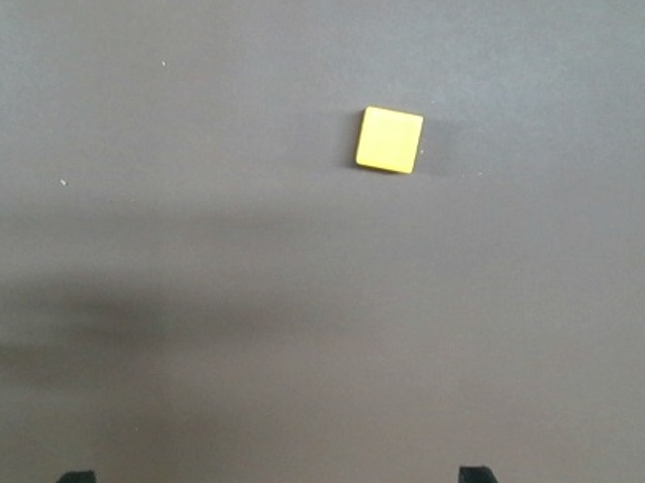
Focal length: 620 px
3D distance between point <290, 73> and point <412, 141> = 5.3 inches.
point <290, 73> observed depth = 22.6 inches.
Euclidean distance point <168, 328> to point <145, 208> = 4.9 inches.
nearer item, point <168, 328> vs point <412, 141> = Point <412, 141>.
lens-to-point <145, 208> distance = 23.7 inches.
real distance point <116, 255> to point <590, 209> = 18.3 inches.
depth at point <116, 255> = 24.1 inches.
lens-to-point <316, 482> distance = 25.4 inches.
